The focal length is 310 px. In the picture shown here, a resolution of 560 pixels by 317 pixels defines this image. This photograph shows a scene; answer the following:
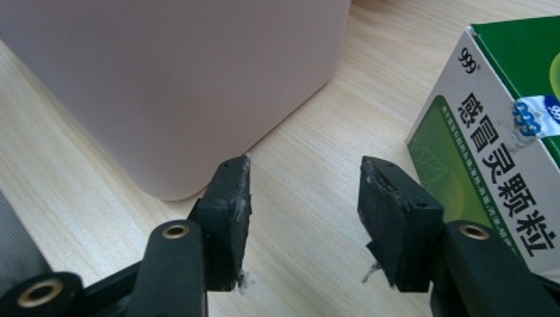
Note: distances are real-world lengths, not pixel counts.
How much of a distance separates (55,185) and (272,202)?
0.124 meters

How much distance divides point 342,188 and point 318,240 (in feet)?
0.104

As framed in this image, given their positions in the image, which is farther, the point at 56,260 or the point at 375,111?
the point at 375,111

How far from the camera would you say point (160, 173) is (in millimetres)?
135

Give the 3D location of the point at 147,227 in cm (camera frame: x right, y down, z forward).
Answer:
(-6.8, 3.6, 15.6)

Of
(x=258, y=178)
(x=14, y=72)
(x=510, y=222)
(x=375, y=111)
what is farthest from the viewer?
(x=14, y=72)

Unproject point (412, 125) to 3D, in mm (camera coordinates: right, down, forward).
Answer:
(81, -20, 185)

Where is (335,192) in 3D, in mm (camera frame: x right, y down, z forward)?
(30, 18, 163)

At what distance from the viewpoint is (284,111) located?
7.15 inches

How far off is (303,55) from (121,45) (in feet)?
0.314

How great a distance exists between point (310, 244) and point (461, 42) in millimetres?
109

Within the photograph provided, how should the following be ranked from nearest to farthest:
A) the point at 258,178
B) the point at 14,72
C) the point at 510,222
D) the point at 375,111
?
the point at 510,222
the point at 258,178
the point at 375,111
the point at 14,72

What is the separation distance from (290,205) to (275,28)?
0.086 meters

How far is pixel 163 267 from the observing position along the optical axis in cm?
5.7

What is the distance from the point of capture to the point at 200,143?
13.9 centimetres

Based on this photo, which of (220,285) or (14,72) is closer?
(220,285)

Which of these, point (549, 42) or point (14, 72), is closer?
point (549, 42)

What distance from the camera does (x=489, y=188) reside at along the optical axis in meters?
0.113

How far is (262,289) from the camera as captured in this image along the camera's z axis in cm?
13.9

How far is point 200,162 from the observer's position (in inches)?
5.80

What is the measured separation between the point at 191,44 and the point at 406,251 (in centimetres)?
9.0

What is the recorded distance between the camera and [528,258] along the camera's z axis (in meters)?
0.098

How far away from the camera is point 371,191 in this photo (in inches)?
3.61
